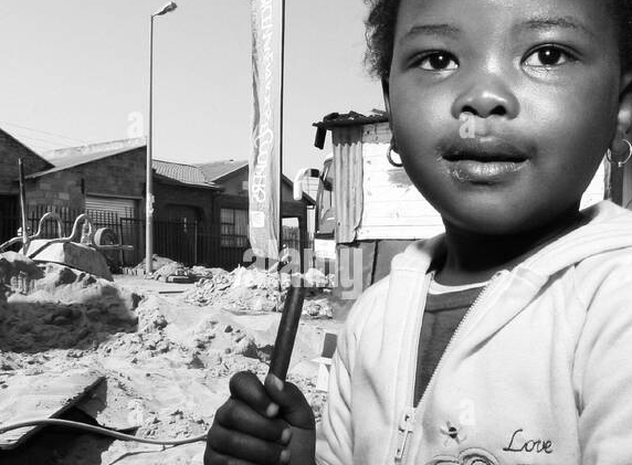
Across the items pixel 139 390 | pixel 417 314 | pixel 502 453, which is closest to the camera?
pixel 502 453

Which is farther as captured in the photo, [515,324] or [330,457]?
[330,457]

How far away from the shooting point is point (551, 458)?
32.2 inches

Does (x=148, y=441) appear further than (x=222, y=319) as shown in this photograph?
No

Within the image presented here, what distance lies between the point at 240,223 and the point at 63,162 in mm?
6922

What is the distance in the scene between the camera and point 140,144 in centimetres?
2868

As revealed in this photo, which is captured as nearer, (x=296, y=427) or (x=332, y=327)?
(x=296, y=427)

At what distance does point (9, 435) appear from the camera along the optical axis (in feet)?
15.6

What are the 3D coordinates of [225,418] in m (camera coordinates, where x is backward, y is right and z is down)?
(-1.03, -0.12, 0.25)

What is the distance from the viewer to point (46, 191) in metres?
24.4

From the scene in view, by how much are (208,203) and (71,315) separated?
783 inches

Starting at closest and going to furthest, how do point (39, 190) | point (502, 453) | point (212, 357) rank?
point (502, 453), point (212, 357), point (39, 190)

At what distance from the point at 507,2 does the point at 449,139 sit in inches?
6.6

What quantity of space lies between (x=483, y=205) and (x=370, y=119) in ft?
37.3

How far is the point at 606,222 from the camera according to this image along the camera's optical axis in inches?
36.7

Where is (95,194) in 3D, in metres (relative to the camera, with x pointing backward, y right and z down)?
(-25.55, -7.05, -1.15)

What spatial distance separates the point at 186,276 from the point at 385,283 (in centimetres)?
1782

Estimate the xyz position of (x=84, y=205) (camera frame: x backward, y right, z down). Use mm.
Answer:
(-25083, -7276, -787)

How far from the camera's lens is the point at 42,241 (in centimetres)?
1233

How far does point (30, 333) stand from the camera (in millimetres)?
8581

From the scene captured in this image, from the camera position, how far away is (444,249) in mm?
1153

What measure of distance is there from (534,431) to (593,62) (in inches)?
17.2

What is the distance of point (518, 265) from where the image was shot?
37.4 inches
